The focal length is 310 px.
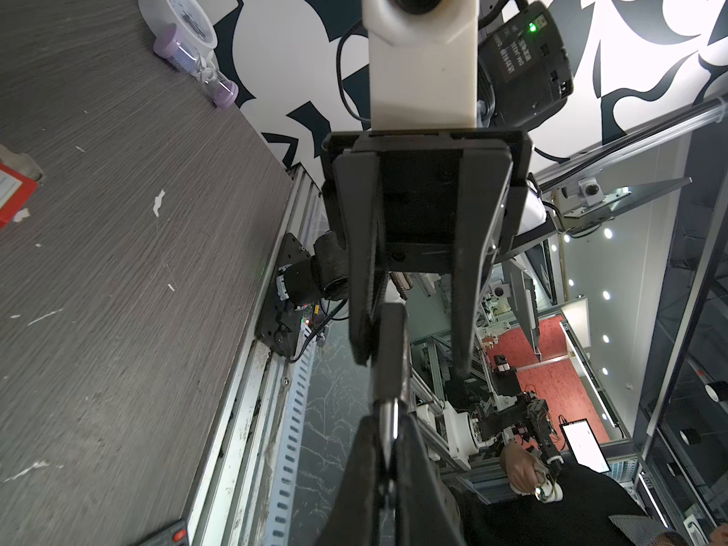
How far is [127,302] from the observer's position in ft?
0.936

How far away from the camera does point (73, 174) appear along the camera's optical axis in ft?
0.913

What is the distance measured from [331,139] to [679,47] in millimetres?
766

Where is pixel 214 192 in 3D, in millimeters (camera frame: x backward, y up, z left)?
(-421, 102, 199)

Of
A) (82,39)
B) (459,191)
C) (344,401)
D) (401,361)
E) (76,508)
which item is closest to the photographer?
(401,361)

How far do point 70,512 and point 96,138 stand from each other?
0.287 meters

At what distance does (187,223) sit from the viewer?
36.8cm

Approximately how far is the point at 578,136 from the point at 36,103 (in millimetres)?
826

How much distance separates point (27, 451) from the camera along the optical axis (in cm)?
20.8

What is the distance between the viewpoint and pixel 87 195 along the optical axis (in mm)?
282

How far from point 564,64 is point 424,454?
0.206 meters

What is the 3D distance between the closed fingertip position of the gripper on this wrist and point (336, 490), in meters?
0.423

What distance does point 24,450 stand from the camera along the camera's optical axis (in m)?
0.208

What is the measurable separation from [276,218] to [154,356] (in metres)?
0.298

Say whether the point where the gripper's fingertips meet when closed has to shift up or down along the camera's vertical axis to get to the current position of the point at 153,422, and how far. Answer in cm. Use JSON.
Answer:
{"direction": "down", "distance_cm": 7.0}

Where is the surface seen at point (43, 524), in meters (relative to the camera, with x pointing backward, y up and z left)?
(-0.206, -0.142, 0.194)

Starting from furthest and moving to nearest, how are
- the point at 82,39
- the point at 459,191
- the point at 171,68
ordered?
the point at 171,68 → the point at 82,39 → the point at 459,191

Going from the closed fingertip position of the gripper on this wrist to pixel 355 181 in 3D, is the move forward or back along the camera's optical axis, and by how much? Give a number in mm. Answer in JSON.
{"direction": "forward", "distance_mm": 29}

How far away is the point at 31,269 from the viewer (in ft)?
0.772

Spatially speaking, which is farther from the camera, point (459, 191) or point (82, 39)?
point (82, 39)

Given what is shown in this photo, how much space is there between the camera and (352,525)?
0.062m

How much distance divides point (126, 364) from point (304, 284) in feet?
0.714

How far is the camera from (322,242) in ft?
1.383

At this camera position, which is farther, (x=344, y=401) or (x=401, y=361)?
(x=344, y=401)

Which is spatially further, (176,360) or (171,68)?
(171,68)

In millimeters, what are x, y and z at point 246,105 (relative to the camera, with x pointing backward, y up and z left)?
(-602, 306, 227)

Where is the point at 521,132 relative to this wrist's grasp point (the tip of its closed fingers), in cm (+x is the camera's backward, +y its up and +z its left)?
(-3.8, 10.8, -6.7)
